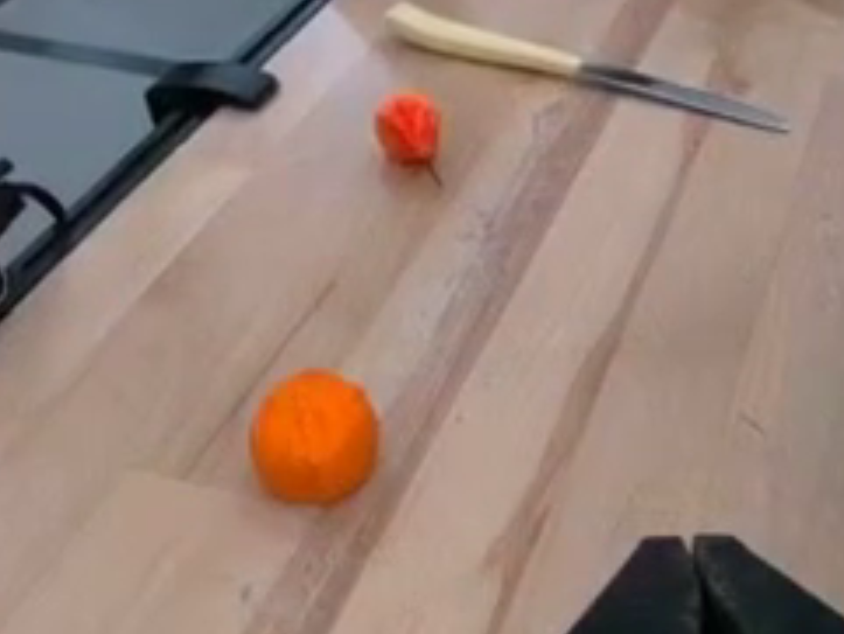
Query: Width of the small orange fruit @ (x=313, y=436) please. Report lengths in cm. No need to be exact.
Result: approximately 4 centimeters
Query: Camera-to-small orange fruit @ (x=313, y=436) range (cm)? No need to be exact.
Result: approximately 35 centimeters
